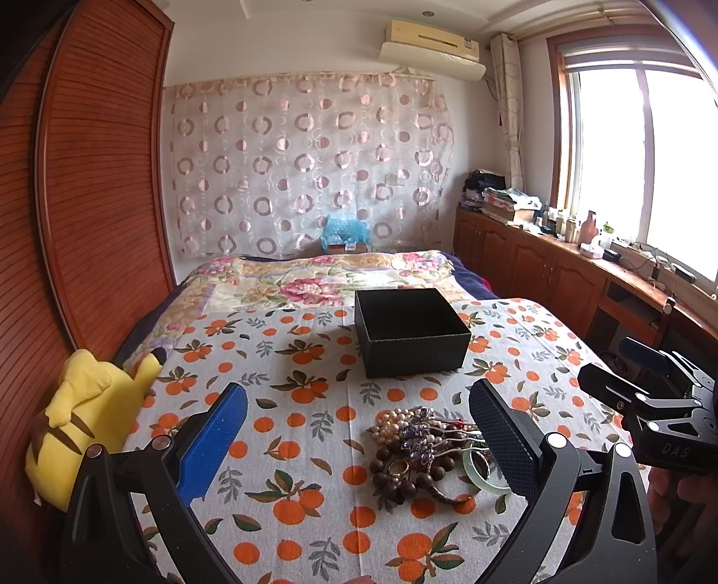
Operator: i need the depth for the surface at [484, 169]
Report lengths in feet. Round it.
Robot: 7
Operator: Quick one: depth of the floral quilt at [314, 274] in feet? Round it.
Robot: 4
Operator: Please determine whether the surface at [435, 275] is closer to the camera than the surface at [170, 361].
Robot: no
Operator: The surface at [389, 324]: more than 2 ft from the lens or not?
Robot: no
